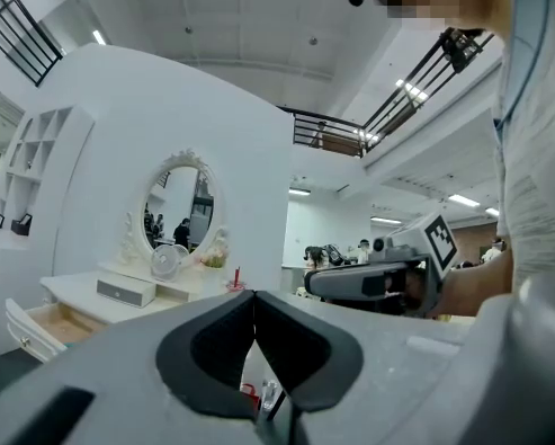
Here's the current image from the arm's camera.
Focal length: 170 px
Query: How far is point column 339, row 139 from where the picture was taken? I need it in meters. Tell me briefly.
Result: Close to 3.27 meters.
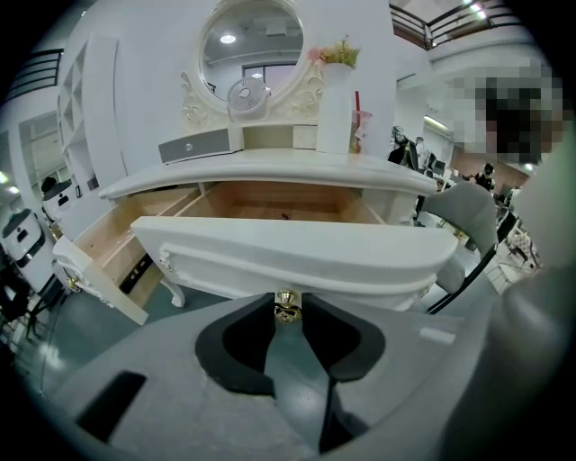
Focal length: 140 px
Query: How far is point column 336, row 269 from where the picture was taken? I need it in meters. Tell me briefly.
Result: Close to 0.10 meters.
